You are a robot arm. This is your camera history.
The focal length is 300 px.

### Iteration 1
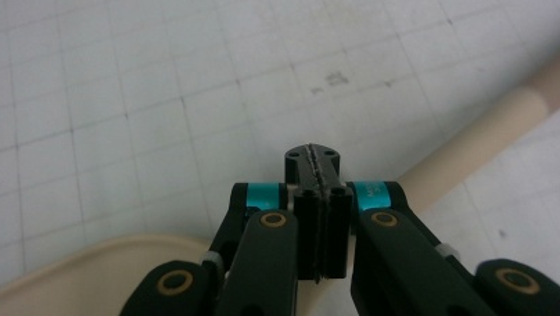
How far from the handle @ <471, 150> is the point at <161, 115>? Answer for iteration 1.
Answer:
Taking depth into account, the point at <161, 115> and the handle @ <471, 150> are 4.8 in apart.

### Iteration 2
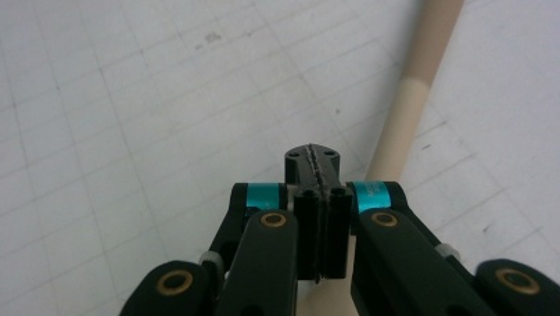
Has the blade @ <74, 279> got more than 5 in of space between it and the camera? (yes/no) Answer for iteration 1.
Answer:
No
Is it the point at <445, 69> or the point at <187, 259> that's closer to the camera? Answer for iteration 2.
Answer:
Measured from the camera, the closer of the point at <445, 69> and the point at <187, 259> is the point at <187, 259>.
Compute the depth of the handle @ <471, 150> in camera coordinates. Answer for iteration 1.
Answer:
The distance between the lens and the handle @ <471, 150> is 4.4 in.
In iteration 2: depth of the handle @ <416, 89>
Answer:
The handle @ <416, 89> appears at a camera distance of 5.8 in.
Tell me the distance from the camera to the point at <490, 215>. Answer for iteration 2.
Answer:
The depth of the point at <490, 215> is 5.0 in.
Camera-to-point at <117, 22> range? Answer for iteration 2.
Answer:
The point at <117, 22> has a depth from the camera of 7.0 in.
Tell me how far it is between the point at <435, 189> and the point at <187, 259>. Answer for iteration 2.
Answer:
The distance from the point at <435, 189> to the point at <187, 259> is 4.4 in.
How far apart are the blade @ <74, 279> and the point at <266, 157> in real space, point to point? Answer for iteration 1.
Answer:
The segment joining the blade @ <74, 279> and the point at <266, 157> has a length of 3.0 in.
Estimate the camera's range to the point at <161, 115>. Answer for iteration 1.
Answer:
Relative to the camera, the point at <161, 115> sits at a depth of 4.9 in.
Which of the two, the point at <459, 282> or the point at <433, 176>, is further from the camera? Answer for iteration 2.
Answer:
Of the point at <459, 282> and the point at <433, 176>, the one sitting further away is the point at <433, 176>.
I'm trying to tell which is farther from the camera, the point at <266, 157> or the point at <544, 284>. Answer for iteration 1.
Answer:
Of the point at <266, 157> and the point at <544, 284>, the camera is farther from the point at <266, 157>.
